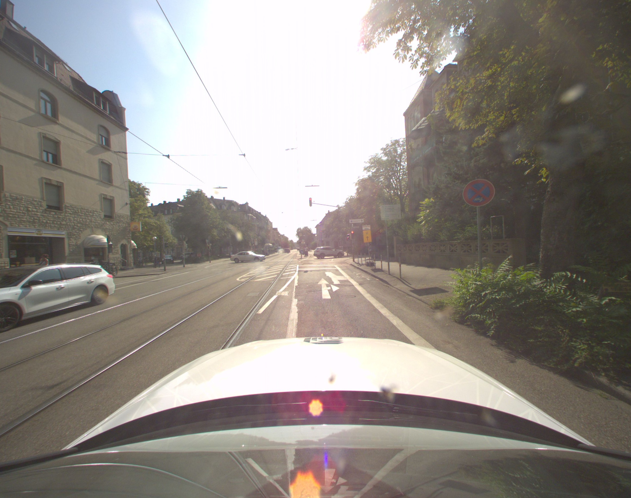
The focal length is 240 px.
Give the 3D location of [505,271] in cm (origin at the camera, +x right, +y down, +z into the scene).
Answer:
(348, 44, 441)

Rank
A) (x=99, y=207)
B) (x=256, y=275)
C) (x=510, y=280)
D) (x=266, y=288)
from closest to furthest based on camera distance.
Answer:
(x=510, y=280)
(x=266, y=288)
(x=256, y=275)
(x=99, y=207)

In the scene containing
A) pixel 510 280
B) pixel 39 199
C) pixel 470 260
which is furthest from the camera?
pixel 39 199

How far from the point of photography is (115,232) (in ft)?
78.1

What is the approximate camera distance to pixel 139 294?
31.1 feet

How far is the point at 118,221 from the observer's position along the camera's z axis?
24231mm

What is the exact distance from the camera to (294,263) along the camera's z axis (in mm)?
23467

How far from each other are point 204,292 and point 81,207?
20.2m

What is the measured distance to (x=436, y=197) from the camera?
34.1 feet

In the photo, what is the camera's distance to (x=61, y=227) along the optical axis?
18.3 metres

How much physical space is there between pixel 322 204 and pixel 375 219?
501 inches

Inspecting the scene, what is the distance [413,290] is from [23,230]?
961 inches

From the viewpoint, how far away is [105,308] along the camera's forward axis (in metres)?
6.94

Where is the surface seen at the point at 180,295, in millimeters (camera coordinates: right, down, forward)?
(-5140, 1722, 8667)

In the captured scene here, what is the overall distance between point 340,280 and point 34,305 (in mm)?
9629

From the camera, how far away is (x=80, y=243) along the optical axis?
19.9 metres

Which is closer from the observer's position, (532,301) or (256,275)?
(532,301)

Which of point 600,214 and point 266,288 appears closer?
point 600,214

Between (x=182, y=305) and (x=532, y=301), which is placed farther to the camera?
(x=182, y=305)

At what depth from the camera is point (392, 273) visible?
469 inches

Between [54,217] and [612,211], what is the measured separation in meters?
29.5

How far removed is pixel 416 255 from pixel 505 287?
12.1 metres

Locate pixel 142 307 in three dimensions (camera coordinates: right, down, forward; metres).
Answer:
(-5.19, 1.74, 6.88)
